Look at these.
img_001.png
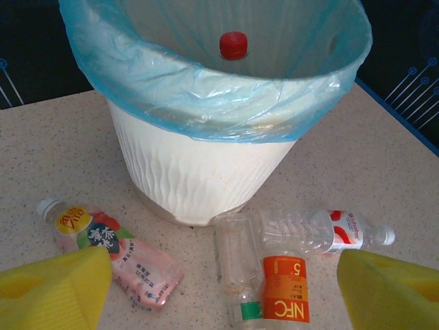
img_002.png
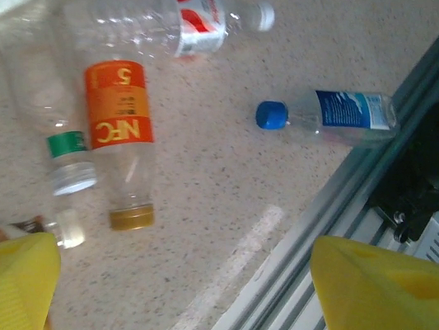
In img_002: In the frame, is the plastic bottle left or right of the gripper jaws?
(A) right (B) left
(A)
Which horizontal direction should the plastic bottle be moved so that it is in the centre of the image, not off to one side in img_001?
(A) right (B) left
(A)
